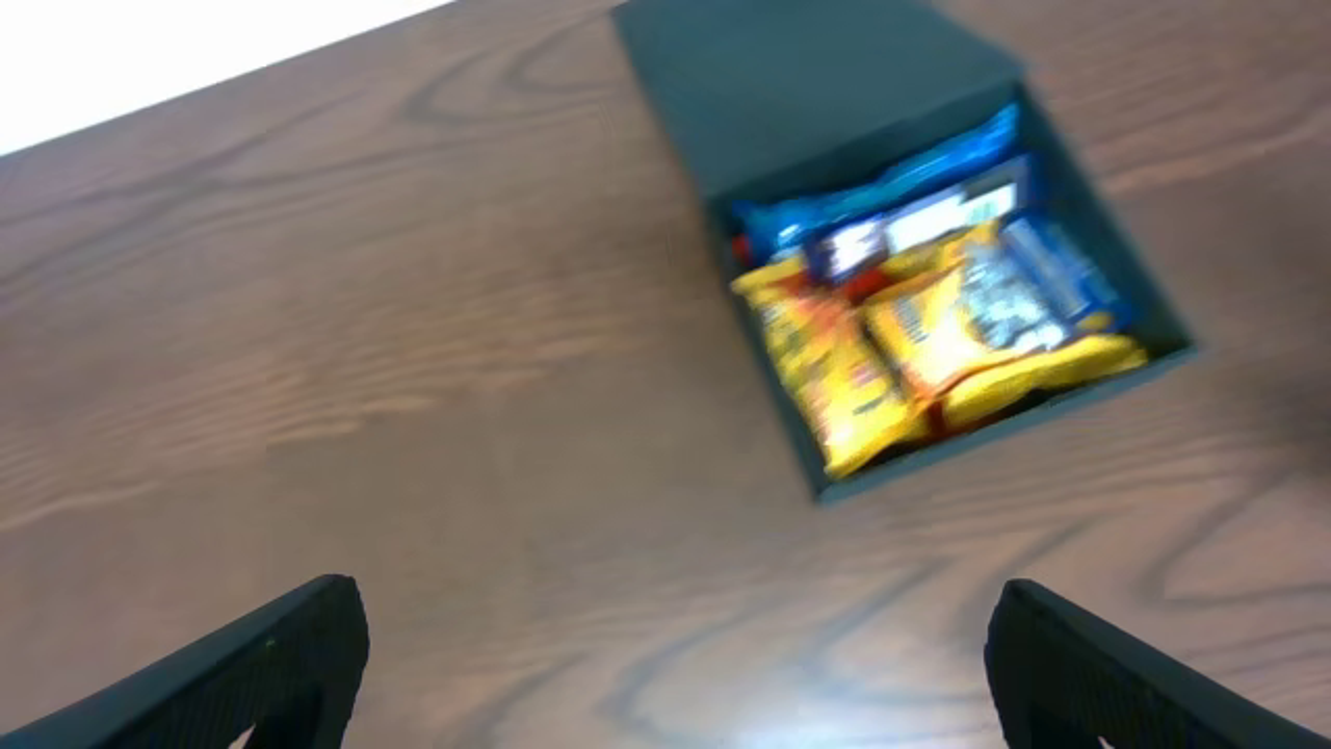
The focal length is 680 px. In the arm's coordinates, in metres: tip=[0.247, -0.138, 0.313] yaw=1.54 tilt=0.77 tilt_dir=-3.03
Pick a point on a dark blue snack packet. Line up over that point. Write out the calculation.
Dark blue snack packet: at (783, 225)
Spot straight below the gripper: (742, 595)
Offset right in the picture ≈ 0.031 m
Offset up in the picture ≈ 0.204 m
Picture right, in the arm's axes = (cos(yaw), sin(yaw)) = (cos(1.54), sin(1.54)) = (0.031, 1.000)
Picture up, in the arm's axes = (-sin(yaw), cos(yaw)) = (-1.000, 0.031)
Move = offset right × picture right + offset up × picture up = 0.031 × (0.031, 1.000) + 0.204 × (-1.000, 0.031) = (-0.203, 0.037) m
New position = tip + move = (0.247, -0.138) + (-0.203, 0.037) = (0.044, -0.101) m
Distance to move = √((-0.203)² + 0.037²) = 0.206 m
Lined up already (within 0.02 m)? 0.206 ≥ 0.02, so no
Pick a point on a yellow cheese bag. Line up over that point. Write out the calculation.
Yellow cheese bag: at (862, 417)
Spot straight below the gripper: (742, 595)
Offset right in the picture ≈ 0.066 m
Offset up in the picture ≈ 0.088 m
Picture right, in the arm's axes = (cos(yaw), sin(yaw)) = (cos(1.54), sin(1.54)) = (0.031, 1.000)
Picture up, in the arm's axes = (-sin(yaw), cos(yaw)) = (-1.000, 0.031)
Move = offset right × picture right + offset up × picture up = 0.066 × (0.031, 1.000) + 0.088 × (-1.000, 0.031) = (-0.086, 0.069) m
New position = tip + move = (0.247, -0.138) + (-0.086, 0.069) = (0.161, -0.069) m
Distance to move = √((-0.086)² + 0.069²) = 0.110 m
Lined up already (within 0.02 m)? 0.110 ≥ 0.02, so no
